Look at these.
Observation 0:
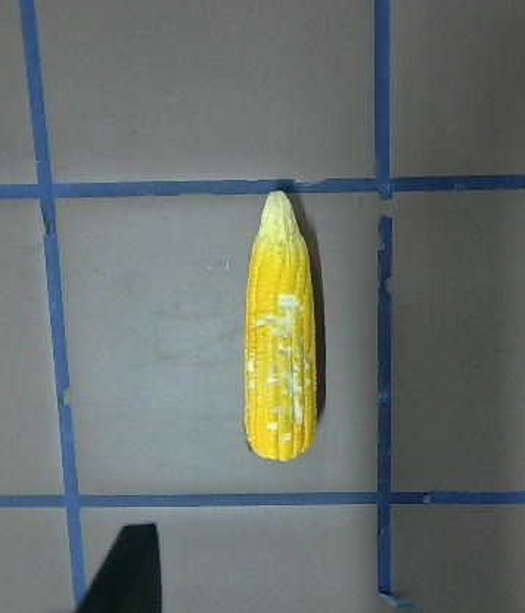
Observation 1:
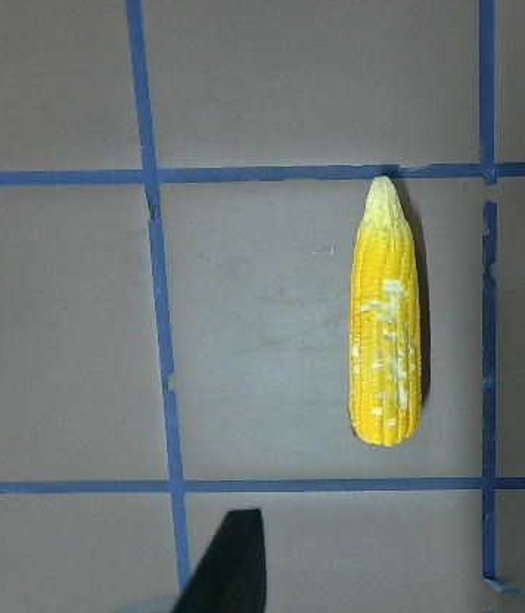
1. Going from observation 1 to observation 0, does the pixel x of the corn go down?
yes
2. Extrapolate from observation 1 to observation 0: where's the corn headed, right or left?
left
